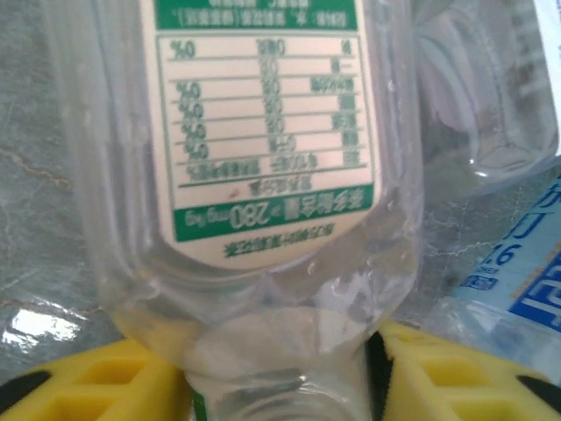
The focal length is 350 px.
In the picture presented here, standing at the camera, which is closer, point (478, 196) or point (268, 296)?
point (268, 296)

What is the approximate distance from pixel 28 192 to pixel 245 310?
0.068m

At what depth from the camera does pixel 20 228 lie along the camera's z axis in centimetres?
9.1

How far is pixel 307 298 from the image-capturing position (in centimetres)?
7.5

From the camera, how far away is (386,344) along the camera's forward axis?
0.077 m

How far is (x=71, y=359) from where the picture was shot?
71 mm

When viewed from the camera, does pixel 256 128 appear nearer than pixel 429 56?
Yes

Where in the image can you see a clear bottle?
(264, 132)

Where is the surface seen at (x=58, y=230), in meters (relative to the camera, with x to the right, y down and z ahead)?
(-0.059, 0.005, 0.093)

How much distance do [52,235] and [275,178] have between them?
0.066 metres

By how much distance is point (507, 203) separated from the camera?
129 millimetres

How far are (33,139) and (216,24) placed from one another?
0.061 m

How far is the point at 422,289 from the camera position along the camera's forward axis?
12.2 cm

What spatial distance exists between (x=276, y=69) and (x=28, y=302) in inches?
3.49

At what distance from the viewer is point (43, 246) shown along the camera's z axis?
92 mm

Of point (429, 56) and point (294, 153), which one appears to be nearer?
point (294, 153)

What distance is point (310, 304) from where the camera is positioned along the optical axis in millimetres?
75

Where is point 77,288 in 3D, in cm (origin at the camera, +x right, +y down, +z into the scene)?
(-5.5, 2.1, 9.5)
